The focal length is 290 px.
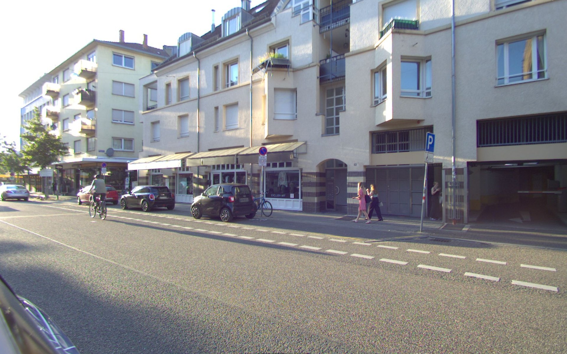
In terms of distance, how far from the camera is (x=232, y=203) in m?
12.0

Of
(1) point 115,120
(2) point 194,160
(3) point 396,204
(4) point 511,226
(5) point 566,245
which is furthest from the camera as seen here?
(1) point 115,120

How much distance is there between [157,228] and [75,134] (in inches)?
1183

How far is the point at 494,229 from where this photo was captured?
975 centimetres

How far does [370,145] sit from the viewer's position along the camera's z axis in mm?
13322

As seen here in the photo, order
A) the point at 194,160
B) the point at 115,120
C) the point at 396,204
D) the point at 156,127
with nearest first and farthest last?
the point at 396,204 → the point at 194,160 → the point at 156,127 → the point at 115,120

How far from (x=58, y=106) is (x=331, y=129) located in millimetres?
40759

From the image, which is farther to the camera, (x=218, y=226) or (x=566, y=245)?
(x=218, y=226)

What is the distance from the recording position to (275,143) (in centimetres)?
1678

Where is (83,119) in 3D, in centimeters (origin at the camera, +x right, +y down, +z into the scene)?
(-2256, -638, 3400)

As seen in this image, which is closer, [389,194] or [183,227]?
[183,227]

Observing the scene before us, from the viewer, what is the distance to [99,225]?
10588 mm

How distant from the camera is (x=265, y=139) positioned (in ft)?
55.5

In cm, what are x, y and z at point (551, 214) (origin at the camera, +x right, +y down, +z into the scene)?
(1233, 168, 1333)

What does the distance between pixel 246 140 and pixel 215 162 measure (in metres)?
2.24

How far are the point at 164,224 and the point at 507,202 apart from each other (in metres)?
21.9

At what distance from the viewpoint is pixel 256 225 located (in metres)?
11.3

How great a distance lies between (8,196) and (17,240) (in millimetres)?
23982

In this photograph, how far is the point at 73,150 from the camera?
35.8 m

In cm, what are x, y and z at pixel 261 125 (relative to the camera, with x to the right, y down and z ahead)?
(-101, -285, 1718)

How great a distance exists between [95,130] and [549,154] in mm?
36359

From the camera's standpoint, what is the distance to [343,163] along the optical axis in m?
17.2

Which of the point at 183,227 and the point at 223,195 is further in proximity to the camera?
the point at 223,195
